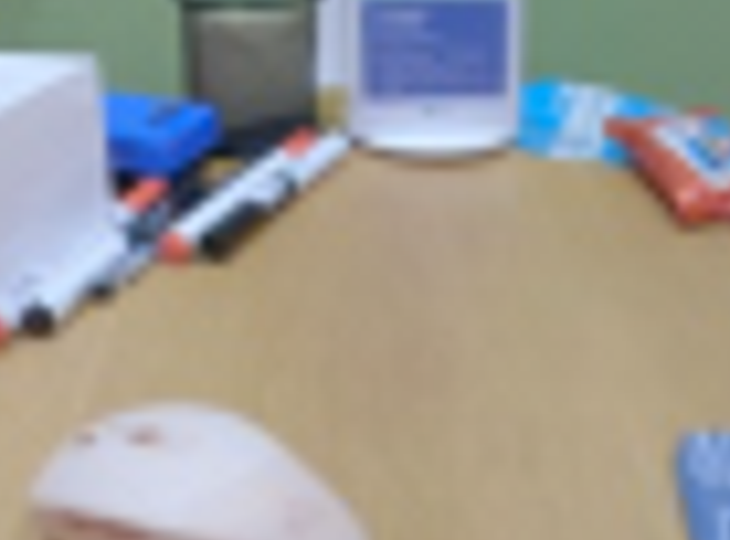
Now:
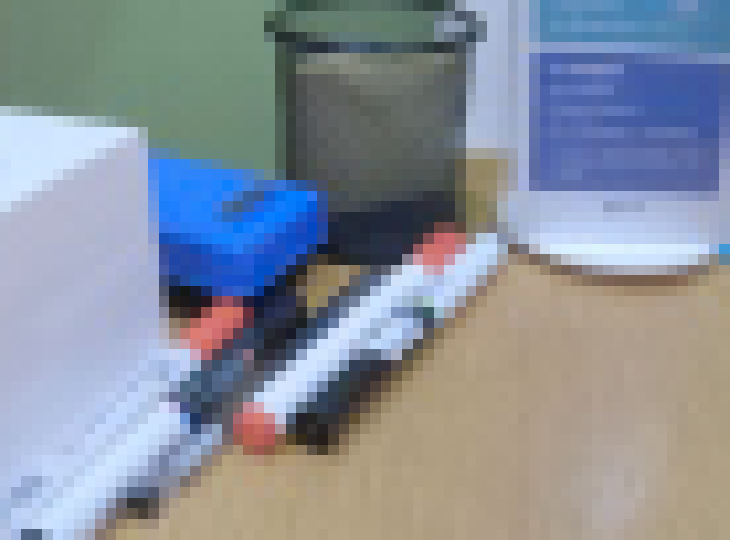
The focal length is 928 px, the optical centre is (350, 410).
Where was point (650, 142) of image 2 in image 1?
[450, 62]
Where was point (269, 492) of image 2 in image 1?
[185, 286]
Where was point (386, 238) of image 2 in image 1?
[261, 139]
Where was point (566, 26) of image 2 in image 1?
out of view
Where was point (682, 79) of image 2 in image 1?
[471, 15]
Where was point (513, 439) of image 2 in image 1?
[348, 251]
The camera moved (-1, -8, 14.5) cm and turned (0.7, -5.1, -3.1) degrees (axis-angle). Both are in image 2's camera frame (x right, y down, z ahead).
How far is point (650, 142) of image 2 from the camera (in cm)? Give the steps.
Match in image 1: (450, 62)
Lens distortion: too large to triangulate
Depth ≈ 36.1 cm
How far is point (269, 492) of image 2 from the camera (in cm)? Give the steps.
Match in image 1: (185, 286)
Lens distortion: small
Without the rotation = (185, 286) rotated by (-0.7, 5.1, 3.1) degrees = (276, 292)
Shift in y = 292 - 492 = -200 px
Pixels from centre = 292 - 410 = -118 px
Depth = (focal length · move down - pixels from centre · move ahead) / shift = (928 · (-8) - (-118) · 14.5) / (-200) = (-7424 - (-1711)) / (-200) = -5713 / (-200) = 28.6 cm
